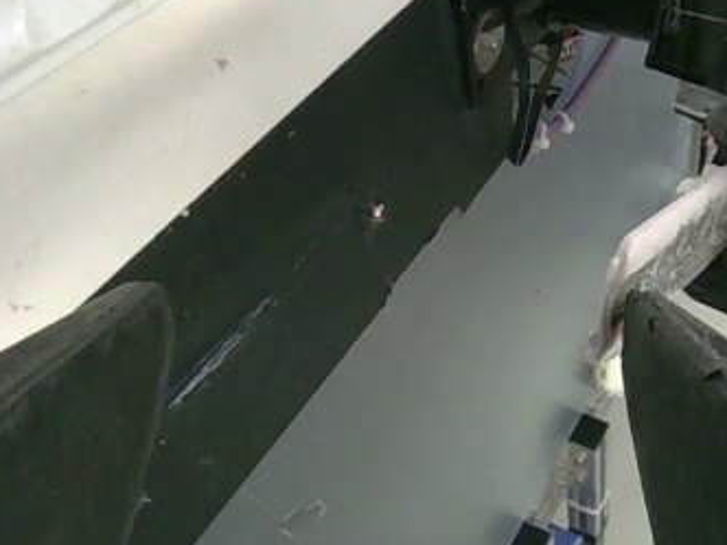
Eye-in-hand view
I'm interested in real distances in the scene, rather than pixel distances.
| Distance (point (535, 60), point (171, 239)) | 27 cm |
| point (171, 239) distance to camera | 32 cm |
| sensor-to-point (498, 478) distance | 70 cm |
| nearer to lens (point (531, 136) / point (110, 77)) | point (110, 77) |
